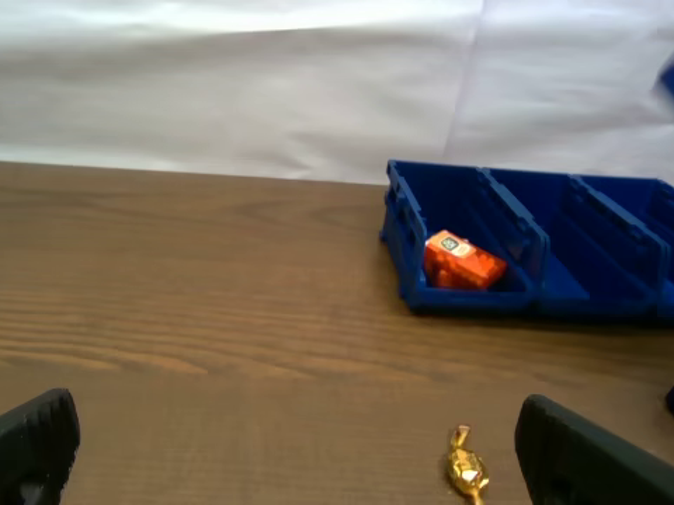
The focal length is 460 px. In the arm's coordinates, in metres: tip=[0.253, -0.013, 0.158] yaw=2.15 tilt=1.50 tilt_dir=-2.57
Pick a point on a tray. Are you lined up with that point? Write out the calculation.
Tray: at (607, 299)
Going straight down, the gripper lands: below the picture
Offset right in the picture ≈ 0.255 m
Offset up in the picture ≈ 0.250 m
Picture right, in the arm's axes = (cos(yaw), sin(yaw)) = (cos(2.15), sin(2.15)) = (-0.547, 0.837)
Picture up, in the arm's axes = (-sin(yaw), cos(yaw)) = (-0.837, -0.547)
Move = offset right × picture right + offset up × picture up = 0.255 × (-0.547, 0.837) + 0.250 × (-0.837, -0.547) = (-0.349, 0.077) m
Goal = tip + move = (0.253, -0.013) + (-0.349, 0.077) = (-0.096, 0.064) m
Distance to move = √((-0.349)² + 0.077²) = 0.357 m
Lined up (within 0.02 m)? 0.357 ≥ 0.02, so no
